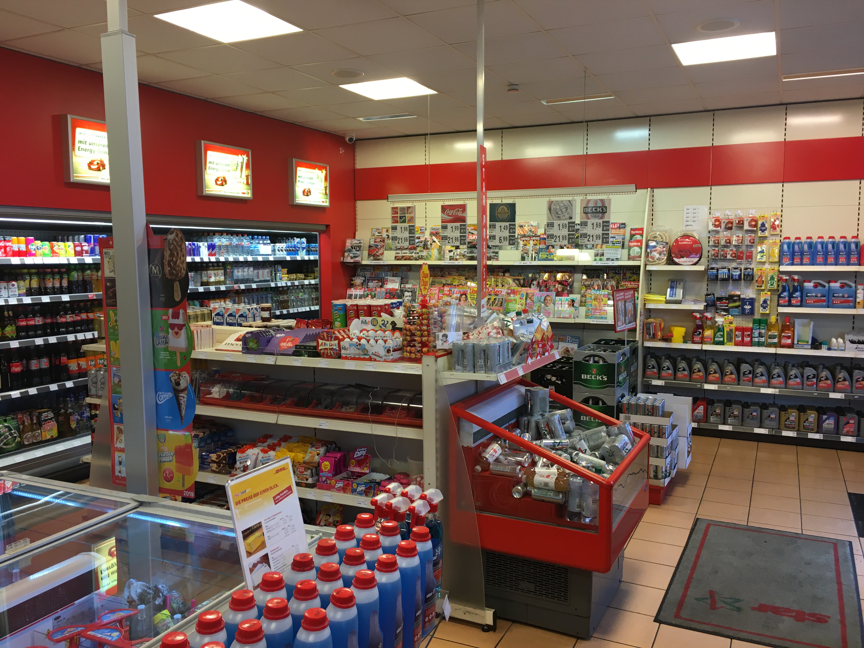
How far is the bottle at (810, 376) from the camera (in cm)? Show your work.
Edge pixels: (808, 362), (807, 390)
Real size ≈ 24.7 cm
Size in pixels = sqrt((808 - 807)^2 + (390 - 362)^2) = 28 px
Focal length ≈ 720 px
Distance from the camera = focal length * real size / size in pixels = 720 * 24.7 / 28 = 635.1 cm
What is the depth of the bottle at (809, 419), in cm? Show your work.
Edge pixels: (808, 405), (808, 432)
Real size ≈ 23.4 cm
Size in pixels = 432 - 405 = 27 px
Distance from the camera = focal length * real size / size in pixels = 720 * 23.4 / 27 = 624.0 cm
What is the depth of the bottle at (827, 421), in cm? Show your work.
Edge pixels: (827, 407), (827, 434)
Real size ≈ 23.0 cm
Size in pixels = 434 - 407 = 27 px
Distance from the camera = focal length * real size / size in pixels = 720 * 23.0 / 27 = 613.3 cm
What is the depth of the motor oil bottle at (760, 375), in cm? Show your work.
Edge pixels: (760, 360), (759, 387)
Real size ≈ 24.1 cm
Size in pixels = sqrt((760 - 759)^2 + (387 - 360)^2) = 27 px
Distance from the camera = focal length * real size / size in pixels = 720 * 24.1 / 27 = 642.7 cm
